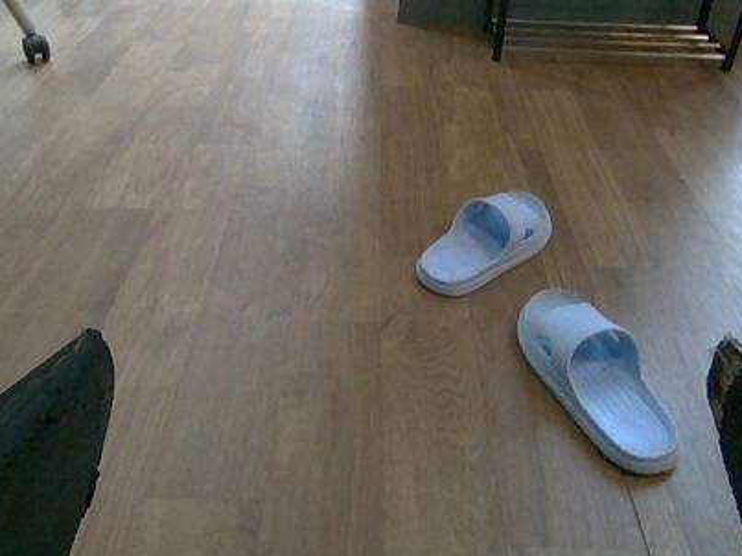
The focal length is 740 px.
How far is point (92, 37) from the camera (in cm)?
163.5
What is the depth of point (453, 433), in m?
0.71
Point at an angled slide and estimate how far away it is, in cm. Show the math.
Location: (582, 356)
Endpoints: (536, 294), (672, 465)
Apparent size = √((672 − 536)² + (465 − 294)²) = 218 px
True size ≈ 21.4 cm
Depth = focal length × true size / apparent size = 740 × 21.4 / 218 = 72.6 cm
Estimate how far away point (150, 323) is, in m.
0.83
